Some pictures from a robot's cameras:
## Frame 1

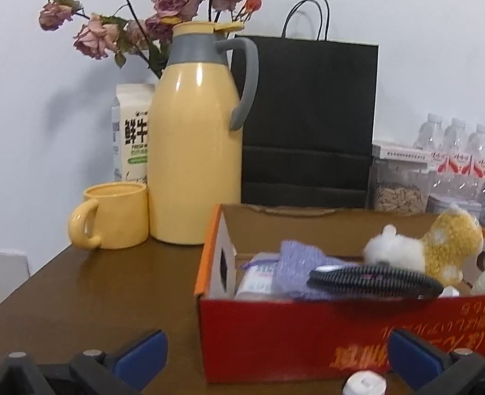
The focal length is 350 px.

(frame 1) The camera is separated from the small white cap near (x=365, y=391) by 192 millimeters.
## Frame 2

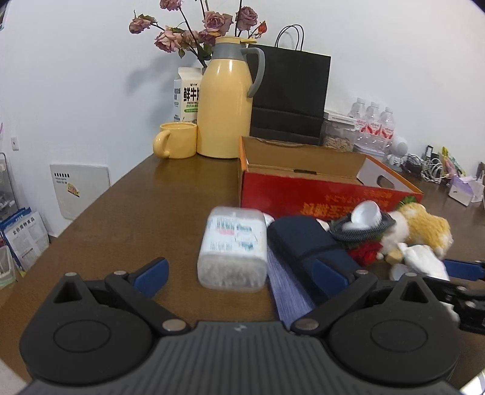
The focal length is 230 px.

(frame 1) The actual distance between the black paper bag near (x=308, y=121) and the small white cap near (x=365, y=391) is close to 468 millimeters.
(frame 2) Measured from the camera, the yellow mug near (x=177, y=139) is 510 millimeters away.
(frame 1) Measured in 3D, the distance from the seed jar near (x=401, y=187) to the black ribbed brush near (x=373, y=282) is 452 millimeters.
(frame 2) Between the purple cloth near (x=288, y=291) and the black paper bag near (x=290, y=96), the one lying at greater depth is the black paper bag.
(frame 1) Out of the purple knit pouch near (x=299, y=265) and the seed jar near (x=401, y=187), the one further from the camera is the seed jar.
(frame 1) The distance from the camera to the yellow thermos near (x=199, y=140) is 451 millimeters.
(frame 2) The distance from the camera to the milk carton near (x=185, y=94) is 558 millimeters.
